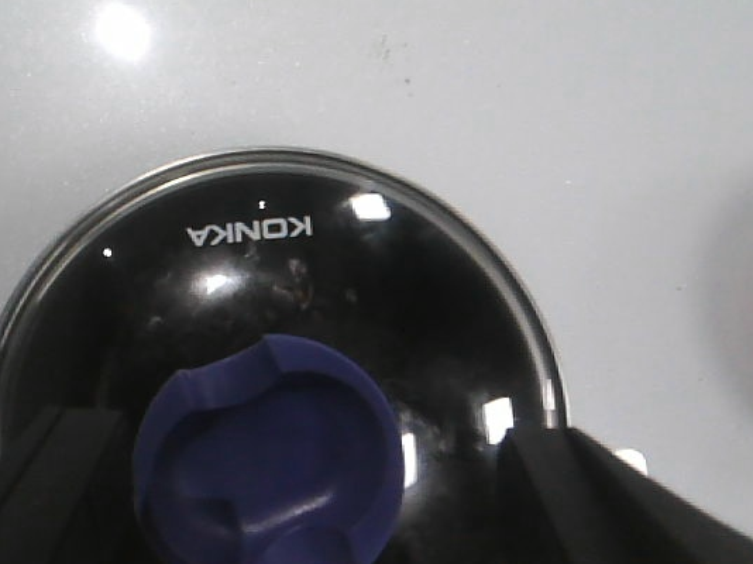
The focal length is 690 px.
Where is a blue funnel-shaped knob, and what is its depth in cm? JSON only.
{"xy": [268, 454], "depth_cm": 15.9}
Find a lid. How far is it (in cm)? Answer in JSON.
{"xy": [227, 250], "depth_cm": 19.8}
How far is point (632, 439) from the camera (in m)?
0.294
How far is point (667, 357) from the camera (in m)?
0.296
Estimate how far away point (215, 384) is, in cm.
15.5
